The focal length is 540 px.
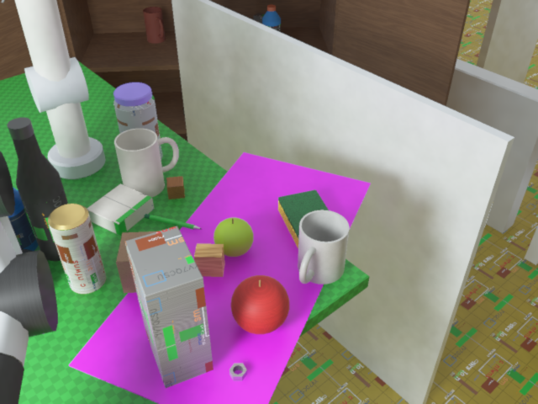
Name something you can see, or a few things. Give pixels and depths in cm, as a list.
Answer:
- mug [143,162]: 92.3 cm
- box [120,209]: 90.7 cm

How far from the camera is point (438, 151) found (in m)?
1.032

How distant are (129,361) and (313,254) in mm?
287

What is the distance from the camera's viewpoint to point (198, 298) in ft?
1.983

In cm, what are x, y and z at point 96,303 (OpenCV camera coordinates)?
(-24.9, 14.6, 78.5)

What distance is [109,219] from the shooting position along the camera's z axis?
0.887 m

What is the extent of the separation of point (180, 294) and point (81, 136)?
523mm

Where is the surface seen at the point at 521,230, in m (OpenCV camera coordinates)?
(0.929, 0.104, 2.004)

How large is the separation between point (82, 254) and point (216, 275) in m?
0.194

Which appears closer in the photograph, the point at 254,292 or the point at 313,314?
the point at 254,292

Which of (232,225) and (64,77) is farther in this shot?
(64,77)

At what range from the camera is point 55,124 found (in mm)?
965

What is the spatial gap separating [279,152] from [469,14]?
9.266 feet

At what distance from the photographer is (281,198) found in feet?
3.030

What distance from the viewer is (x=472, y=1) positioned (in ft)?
12.700

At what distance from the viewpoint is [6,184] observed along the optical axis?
69.9 centimetres

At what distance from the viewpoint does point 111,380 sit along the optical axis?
68.6 centimetres

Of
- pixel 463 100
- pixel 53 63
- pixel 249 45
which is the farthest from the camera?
pixel 463 100
